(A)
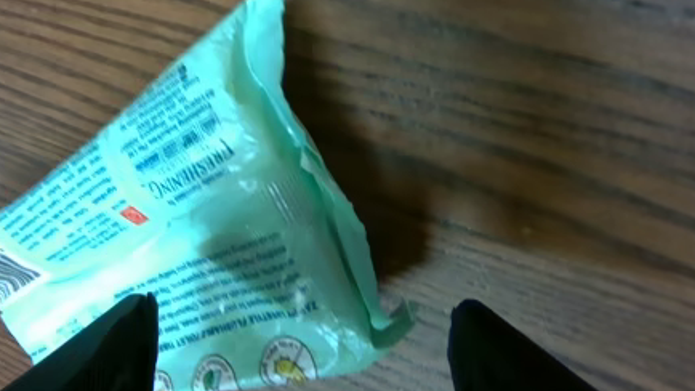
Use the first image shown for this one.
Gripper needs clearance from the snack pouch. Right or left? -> right
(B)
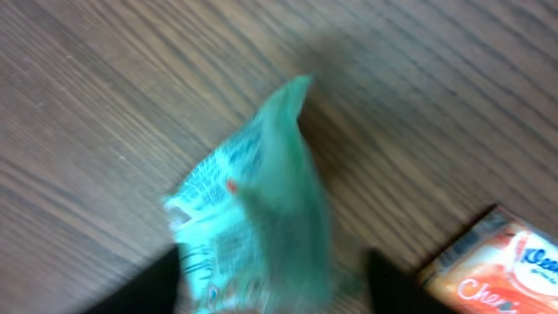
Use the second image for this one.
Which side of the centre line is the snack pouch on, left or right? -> right
